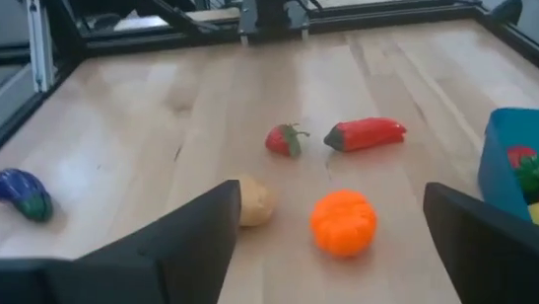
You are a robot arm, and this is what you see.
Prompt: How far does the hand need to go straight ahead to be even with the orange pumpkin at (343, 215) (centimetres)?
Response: approx. 11.0 cm

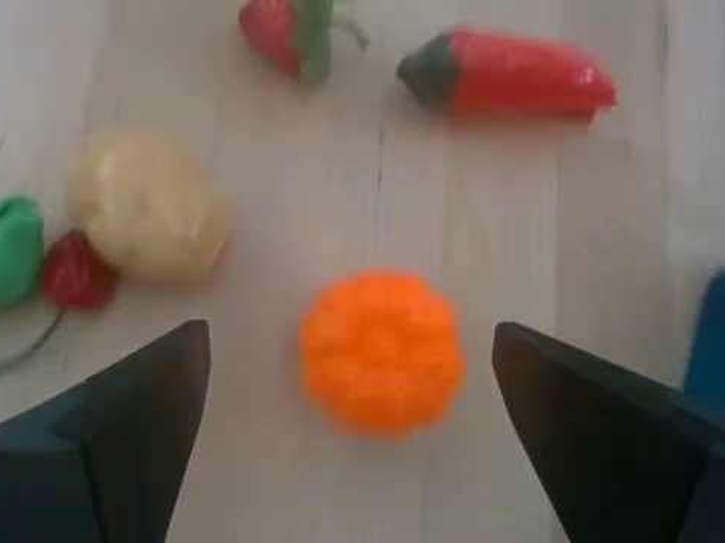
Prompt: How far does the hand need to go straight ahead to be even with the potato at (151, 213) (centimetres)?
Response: approx. 4.5 cm

